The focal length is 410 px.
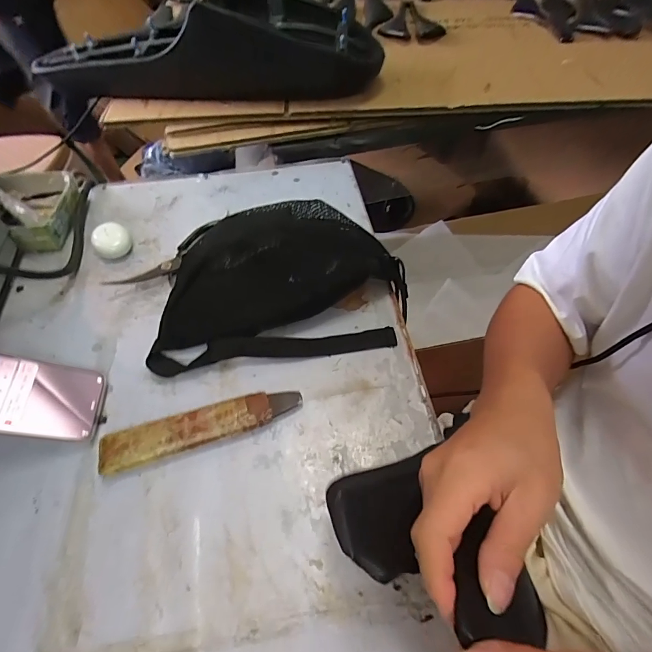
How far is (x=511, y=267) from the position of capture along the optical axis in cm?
108.9

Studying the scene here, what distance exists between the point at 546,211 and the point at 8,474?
3.556 ft

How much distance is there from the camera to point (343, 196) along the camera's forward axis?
1.965ft

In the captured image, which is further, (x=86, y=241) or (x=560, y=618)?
(x=86, y=241)

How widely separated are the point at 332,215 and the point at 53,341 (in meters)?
0.353

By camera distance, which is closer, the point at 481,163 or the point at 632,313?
the point at 632,313

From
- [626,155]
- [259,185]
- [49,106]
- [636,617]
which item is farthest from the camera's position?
[49,106]

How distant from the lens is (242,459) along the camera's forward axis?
38.1 cm

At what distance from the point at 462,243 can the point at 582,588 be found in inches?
29.57

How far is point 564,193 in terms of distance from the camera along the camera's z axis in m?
1.021

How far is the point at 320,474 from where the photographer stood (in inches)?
14.54

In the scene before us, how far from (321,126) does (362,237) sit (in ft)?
0.943

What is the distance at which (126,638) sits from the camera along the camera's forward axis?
0.303 metres

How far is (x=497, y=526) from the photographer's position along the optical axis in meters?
0.240

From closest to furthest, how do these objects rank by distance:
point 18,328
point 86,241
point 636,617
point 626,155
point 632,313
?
point 632,313 < point 636,617 < point 18,328 < point 86,241 < point 626,155

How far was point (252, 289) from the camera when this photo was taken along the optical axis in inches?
17.77

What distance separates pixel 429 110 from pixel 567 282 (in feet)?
1.323

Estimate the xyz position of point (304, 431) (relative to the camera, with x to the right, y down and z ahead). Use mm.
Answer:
(-20, 102, 393)

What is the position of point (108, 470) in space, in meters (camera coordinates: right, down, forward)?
(-0.192, 0.128, 0.360)

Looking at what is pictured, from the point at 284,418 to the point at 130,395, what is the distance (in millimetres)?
164

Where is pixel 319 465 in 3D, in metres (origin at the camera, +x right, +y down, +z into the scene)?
(-0.006, 0.128, 0.373)

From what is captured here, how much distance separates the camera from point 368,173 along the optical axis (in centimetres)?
111.6

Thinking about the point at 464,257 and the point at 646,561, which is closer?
the point at 646,561
